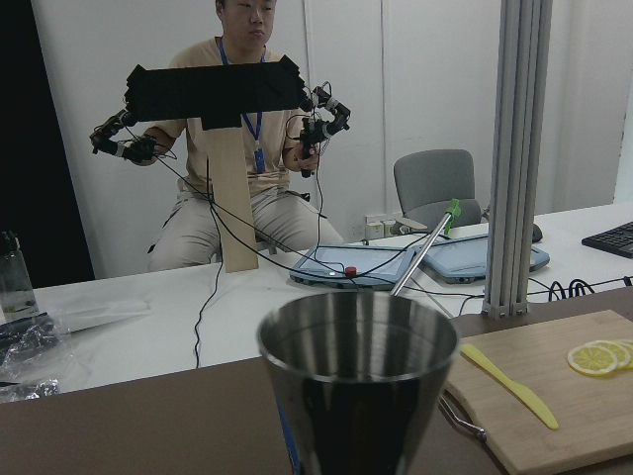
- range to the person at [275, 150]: 1.66 meters.
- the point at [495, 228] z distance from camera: 0.71 meters.
